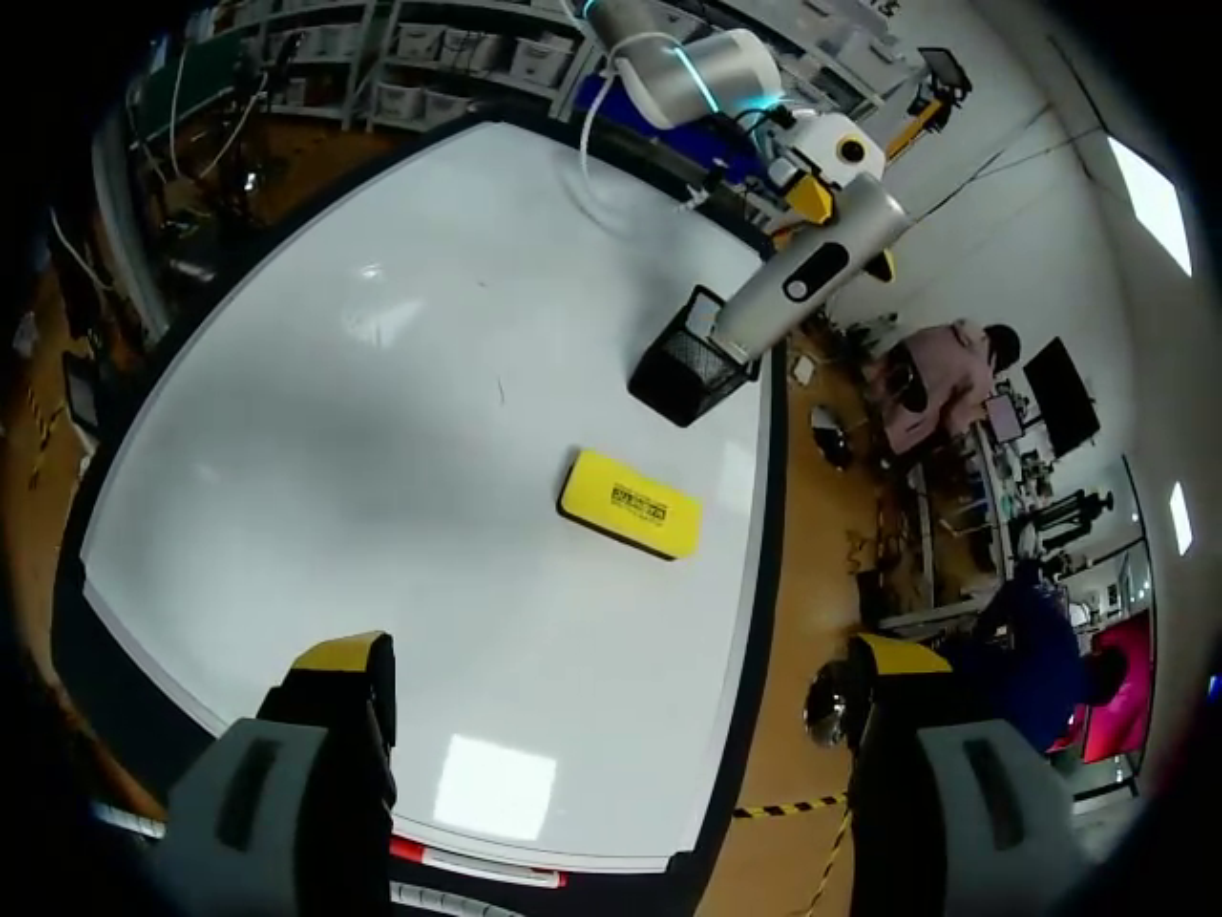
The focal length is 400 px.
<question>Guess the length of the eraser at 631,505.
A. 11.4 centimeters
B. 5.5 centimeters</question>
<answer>A.</answer>
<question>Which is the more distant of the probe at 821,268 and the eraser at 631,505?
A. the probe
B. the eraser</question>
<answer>B.</answer>
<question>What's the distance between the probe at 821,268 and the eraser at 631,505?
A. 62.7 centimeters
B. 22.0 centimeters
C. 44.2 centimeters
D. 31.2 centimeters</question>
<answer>B.</answer>
